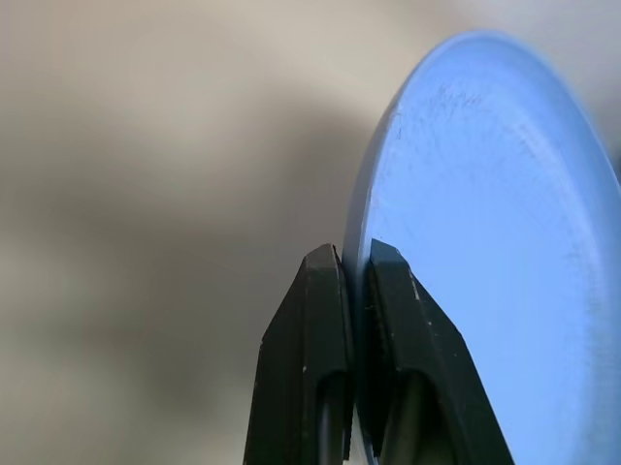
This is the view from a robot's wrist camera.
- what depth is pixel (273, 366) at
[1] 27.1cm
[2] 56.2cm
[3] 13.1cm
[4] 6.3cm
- [4]
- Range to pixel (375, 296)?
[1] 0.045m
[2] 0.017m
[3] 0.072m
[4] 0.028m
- [3]
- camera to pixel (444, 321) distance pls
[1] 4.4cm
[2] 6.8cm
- [2]
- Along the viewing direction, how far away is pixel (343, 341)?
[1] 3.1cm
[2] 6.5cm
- [2]
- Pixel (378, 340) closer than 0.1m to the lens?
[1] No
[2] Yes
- [2]
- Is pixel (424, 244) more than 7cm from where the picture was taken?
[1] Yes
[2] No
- [1]
